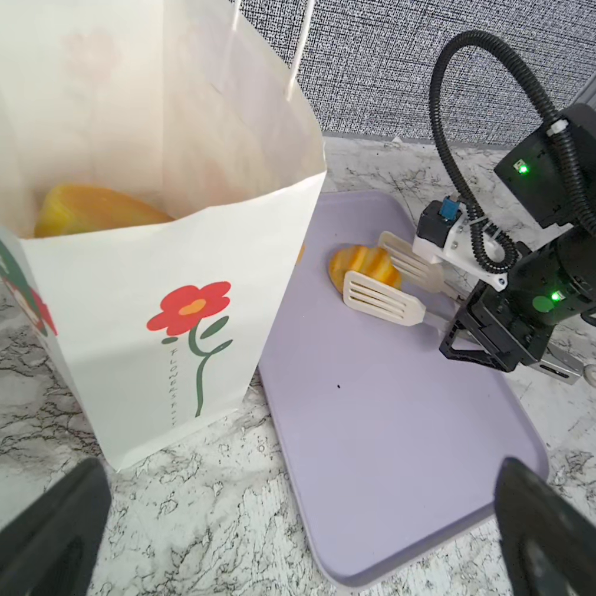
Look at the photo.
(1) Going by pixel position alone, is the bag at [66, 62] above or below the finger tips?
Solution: above
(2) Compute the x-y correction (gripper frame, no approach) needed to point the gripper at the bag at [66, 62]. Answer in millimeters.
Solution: 148mm left, 76mm up
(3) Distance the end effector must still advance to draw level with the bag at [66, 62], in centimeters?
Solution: 22cm
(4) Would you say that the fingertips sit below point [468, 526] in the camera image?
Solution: no
